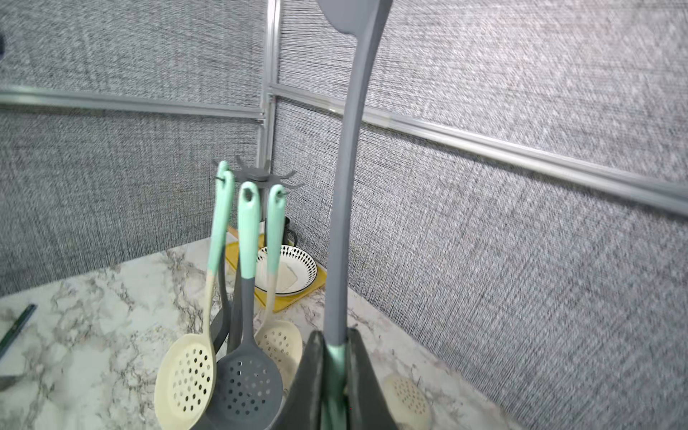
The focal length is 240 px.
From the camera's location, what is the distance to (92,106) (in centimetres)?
55.0

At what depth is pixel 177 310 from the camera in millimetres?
574

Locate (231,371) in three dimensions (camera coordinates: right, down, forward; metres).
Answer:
(-0.142, 0.208, 0.329)

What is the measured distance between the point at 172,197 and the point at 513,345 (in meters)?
0.963

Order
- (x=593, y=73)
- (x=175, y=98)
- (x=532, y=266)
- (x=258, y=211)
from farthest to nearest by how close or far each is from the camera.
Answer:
(x=175, y=98)
(x=532, y=266)
(x=593, y=73)
(x=258, y=211)

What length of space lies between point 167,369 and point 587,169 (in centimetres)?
66.7

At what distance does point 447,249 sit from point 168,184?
81.2 cm

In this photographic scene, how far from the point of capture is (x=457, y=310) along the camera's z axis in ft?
1.814

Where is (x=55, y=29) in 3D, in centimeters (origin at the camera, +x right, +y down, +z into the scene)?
(-56.8, -33.9, 48.6)

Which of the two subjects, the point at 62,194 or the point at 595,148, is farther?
the point at 62,194

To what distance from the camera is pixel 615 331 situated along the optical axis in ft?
1.200

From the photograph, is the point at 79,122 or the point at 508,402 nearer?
the point at 508,402

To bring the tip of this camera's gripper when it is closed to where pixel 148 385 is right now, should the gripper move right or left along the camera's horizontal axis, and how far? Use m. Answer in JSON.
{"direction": "left", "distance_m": 0.338}

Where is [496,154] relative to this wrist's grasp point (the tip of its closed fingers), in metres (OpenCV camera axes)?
(0.289, -0.141, 0.336)

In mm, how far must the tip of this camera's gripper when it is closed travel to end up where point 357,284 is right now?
686

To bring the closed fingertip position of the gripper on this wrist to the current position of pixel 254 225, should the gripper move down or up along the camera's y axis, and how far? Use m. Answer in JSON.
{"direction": "up", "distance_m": 0.035}

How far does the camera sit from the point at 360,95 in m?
0.082

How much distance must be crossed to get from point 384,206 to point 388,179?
7.1 cm

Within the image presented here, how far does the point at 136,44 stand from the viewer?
0.579 m

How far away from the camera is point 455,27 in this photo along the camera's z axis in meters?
0.471

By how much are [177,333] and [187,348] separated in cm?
25.0

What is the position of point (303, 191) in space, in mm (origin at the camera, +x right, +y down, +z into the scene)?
(-116, -59, 870)

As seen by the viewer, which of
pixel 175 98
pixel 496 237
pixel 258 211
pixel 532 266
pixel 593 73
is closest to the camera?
pixel 258 211

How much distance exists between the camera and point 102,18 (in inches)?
20.69

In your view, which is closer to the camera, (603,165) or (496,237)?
(603,165)

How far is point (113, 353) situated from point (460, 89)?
837 mm

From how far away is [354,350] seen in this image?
7.9 cm
